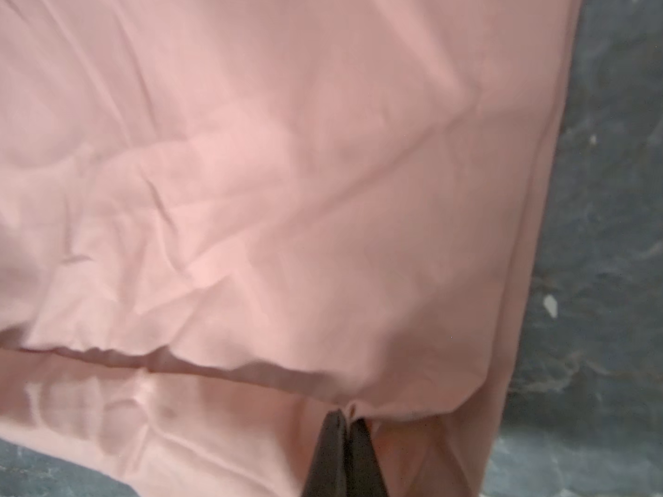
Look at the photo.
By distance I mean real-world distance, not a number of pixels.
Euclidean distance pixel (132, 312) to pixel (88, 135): 7 cm.
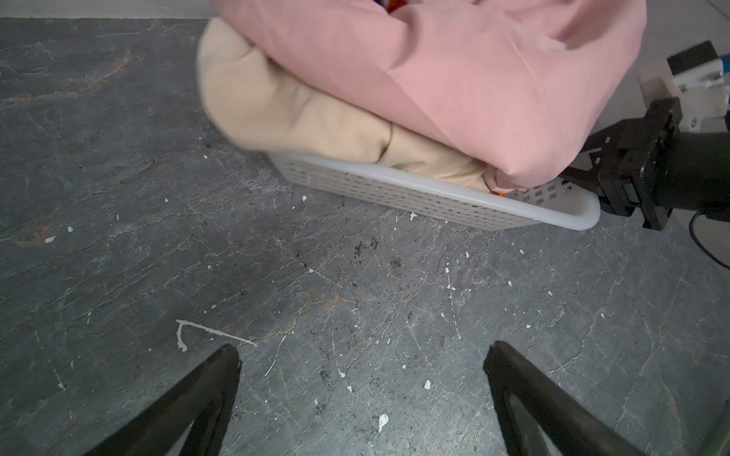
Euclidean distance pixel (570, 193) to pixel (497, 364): 24 cm.
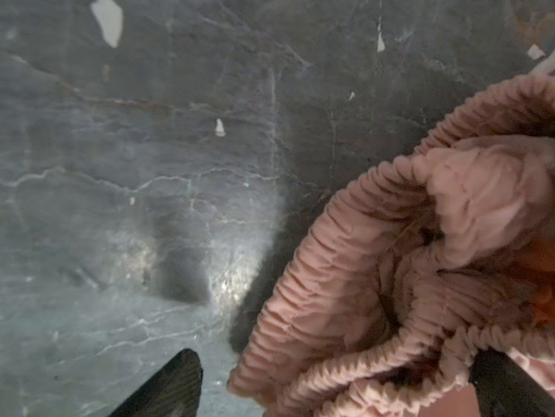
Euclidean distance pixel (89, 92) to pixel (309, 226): 7 cm.
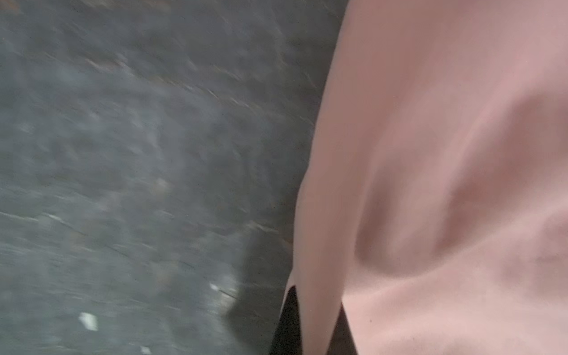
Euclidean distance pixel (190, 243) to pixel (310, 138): 8 cm.
